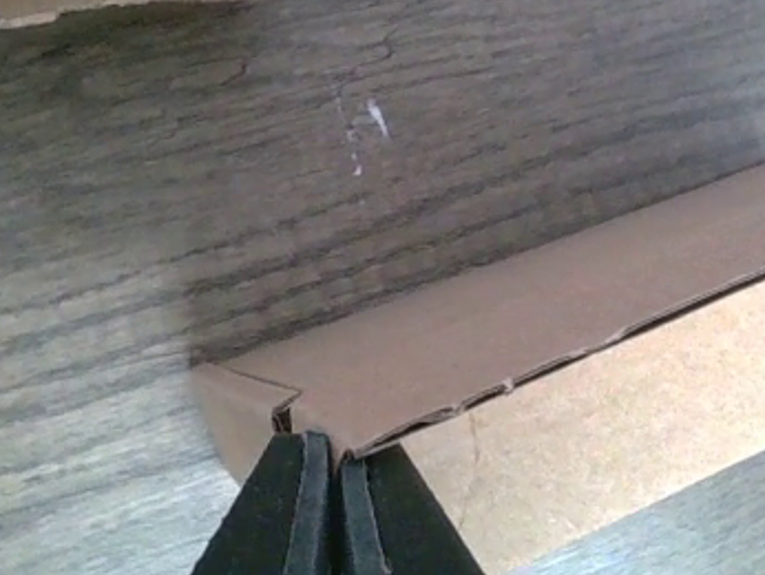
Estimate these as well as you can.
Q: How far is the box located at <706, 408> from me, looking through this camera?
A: About 11.9 cm from the camera.
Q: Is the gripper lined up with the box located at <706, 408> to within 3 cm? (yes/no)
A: no
